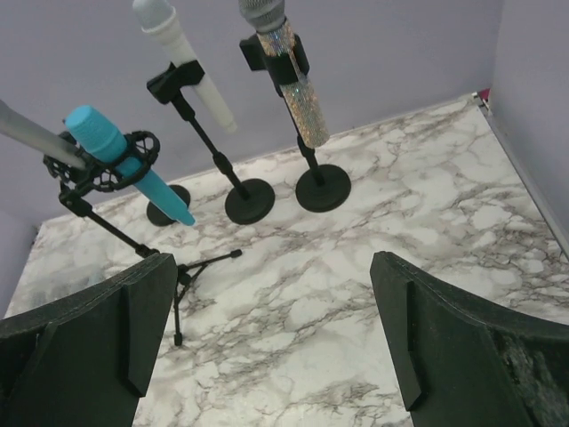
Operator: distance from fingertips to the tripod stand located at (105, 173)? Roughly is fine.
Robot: Roughly 401 mm
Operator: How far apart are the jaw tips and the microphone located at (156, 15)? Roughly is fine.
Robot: Roughly 413 mm
